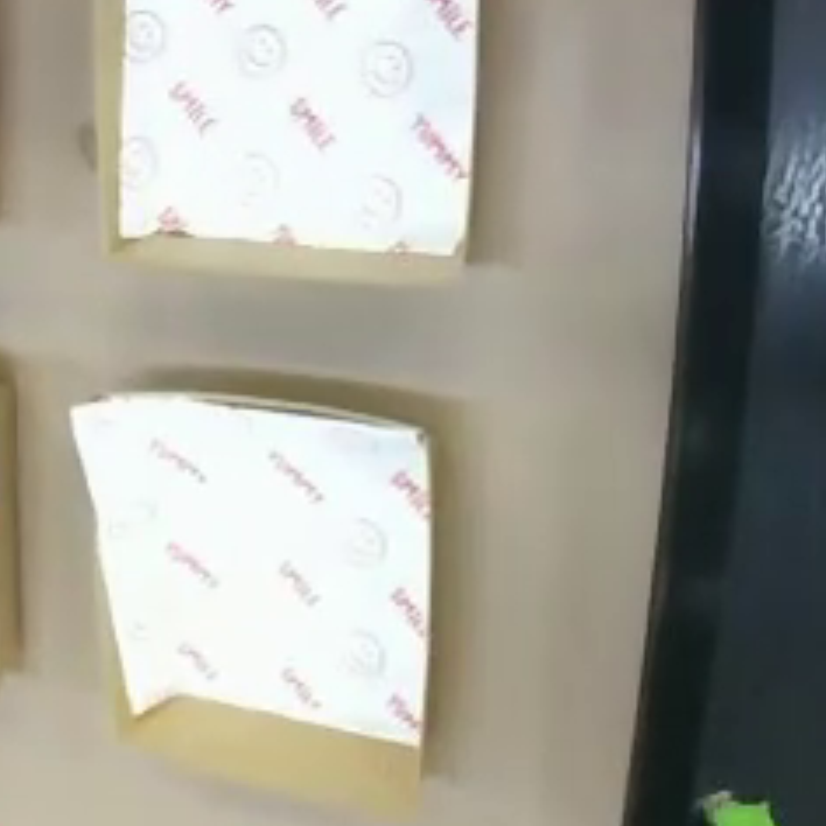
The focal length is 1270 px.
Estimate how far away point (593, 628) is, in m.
0.42
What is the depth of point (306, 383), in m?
0.44
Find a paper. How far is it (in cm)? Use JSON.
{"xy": [260, 530], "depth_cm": 46.2}
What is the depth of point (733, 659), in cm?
39.5
